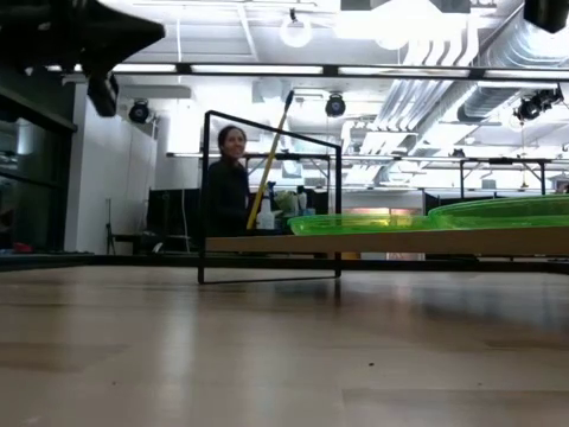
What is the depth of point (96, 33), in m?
0.369
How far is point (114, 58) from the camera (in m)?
0.396
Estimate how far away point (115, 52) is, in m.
0.392
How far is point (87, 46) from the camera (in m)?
0.396
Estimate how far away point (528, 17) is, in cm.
46.8
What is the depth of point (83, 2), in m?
0.363
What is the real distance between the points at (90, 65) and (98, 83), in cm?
4.1
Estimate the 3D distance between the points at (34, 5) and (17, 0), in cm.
3.3
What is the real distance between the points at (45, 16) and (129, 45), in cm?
7.2
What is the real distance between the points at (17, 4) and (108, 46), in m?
0.081
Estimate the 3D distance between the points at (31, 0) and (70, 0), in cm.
5.4
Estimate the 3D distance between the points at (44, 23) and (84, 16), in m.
0.037
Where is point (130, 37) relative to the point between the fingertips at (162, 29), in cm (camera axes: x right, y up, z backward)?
-2.6, -1.6, 1.6
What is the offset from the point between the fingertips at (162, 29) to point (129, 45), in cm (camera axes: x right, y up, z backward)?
-3.0, -2.1, 1.0
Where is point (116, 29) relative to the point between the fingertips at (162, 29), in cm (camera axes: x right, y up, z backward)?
-3.4, -1.4, 2.9
